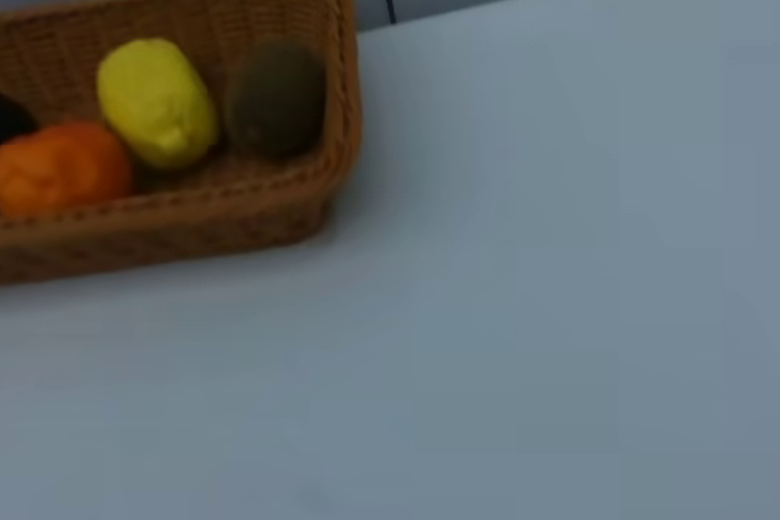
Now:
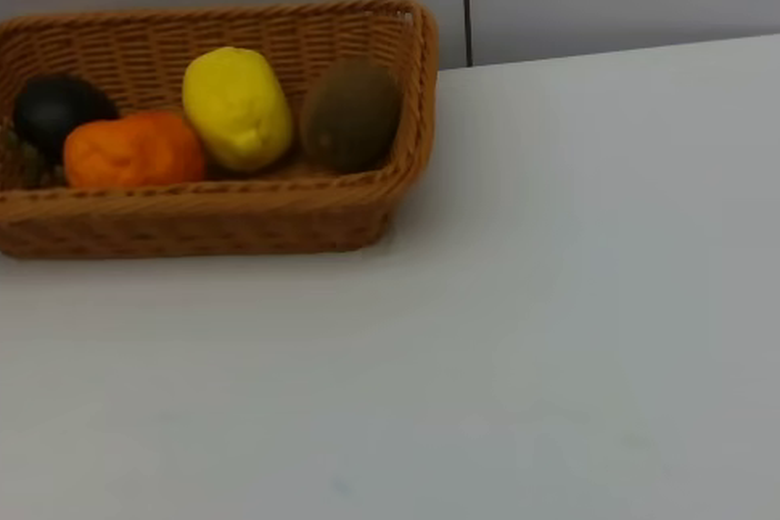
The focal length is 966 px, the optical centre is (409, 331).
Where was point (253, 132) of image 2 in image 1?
[177, 131]
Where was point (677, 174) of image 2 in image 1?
[613, 123]
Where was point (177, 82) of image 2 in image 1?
[92, 81]
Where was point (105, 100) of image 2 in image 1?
[22, 107]
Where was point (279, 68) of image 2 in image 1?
[195, 52]
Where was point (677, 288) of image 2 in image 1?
[622, 247]
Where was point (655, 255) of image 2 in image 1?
[597, 213]
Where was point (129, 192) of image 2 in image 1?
[57, 216]
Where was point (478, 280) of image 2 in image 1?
[424, 260]
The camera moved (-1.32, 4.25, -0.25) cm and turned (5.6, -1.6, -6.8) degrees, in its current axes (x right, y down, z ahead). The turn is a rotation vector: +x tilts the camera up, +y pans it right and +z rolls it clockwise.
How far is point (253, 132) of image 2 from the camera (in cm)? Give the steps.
In image 1: (177, 131)
Lens distortion: small
Without the rotation = (177, 131) rotated by (-5.6, 1.6, 6.8) degrees = (228, 205)
Parallax in y = 205 - 132 = 73 px
Pixels from centre = 205 - 331 = -126 px
Depth = (focal length * move down - pixels from centre * move ahead) / parallax = (966 * 4.25 - (-126) * (-0.25)) / 73 = (4105.5 - 31.5) / 73 = 4074 / 73 = 55.8 cm
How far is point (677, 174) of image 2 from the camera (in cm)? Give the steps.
In image 1: (613, 123)
Lens distortion: small
Without the rotation = (613, 123) rotated by (-5.6, 1.6, 6.8) degrees = (656, 246)
Parallax in y = 246 - 174 = 72 px
Pixels from centre = 246 - 331 = -85 px
Depth = (focal length * move down - pixels from centre * move ahead) / parallax = (966 * 4.25 - (-85) * (-0.25)) / 72 = (4105.5 - 21.25) / 72 = 4084.25 / 72 = 56.7 cm
